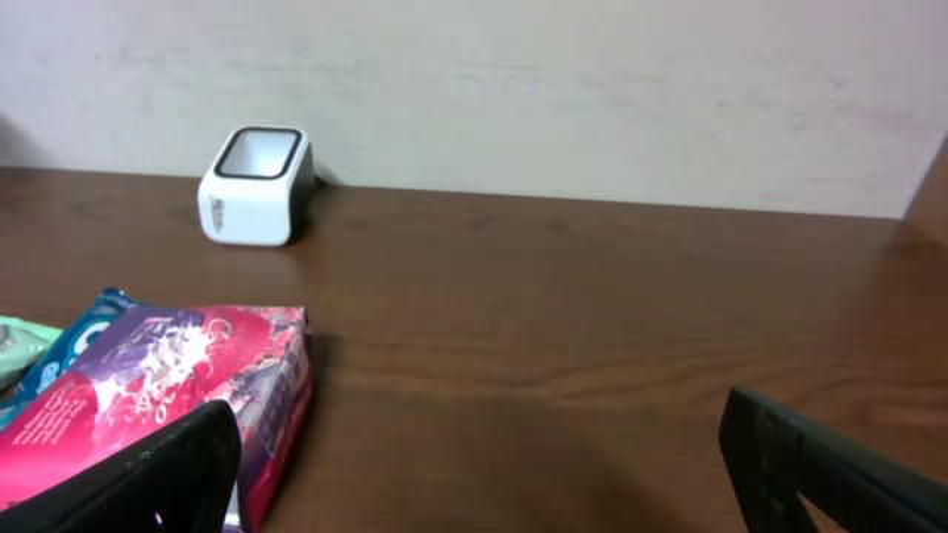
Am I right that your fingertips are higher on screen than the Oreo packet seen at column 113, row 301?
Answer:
no
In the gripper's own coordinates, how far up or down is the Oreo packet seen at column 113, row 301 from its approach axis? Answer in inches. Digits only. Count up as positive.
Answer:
-3.6
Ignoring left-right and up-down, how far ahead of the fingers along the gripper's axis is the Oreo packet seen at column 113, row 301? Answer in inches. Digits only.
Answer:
8.8
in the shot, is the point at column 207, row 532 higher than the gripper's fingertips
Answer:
no
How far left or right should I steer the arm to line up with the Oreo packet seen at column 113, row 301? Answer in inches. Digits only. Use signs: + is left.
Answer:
10.0
